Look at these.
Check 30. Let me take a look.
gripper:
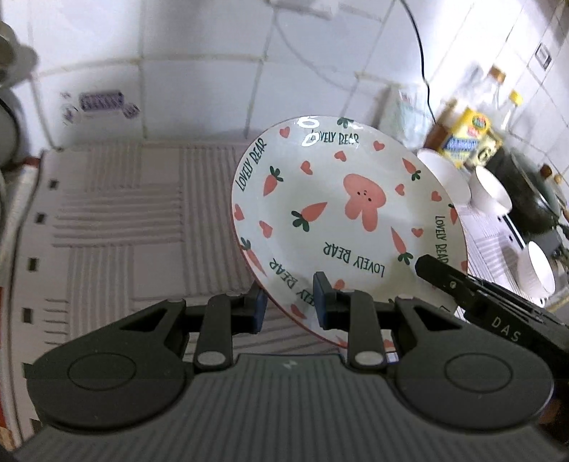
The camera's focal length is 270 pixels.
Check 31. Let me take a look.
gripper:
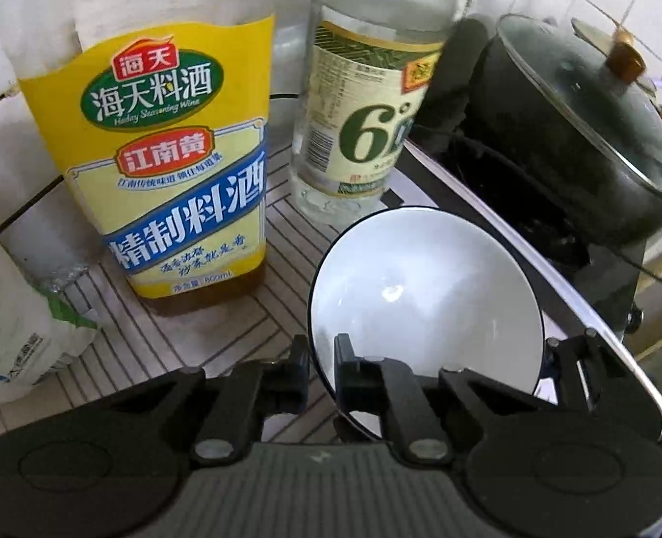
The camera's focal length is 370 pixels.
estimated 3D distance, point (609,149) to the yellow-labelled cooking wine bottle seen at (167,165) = 27.3 centimeters
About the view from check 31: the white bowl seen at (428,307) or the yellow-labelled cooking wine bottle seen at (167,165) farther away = the white bowl
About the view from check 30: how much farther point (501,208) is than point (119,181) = 13.1 centimeters
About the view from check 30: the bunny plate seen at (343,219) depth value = 19.3 centimeters
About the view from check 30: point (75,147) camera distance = 26.6 centimeters
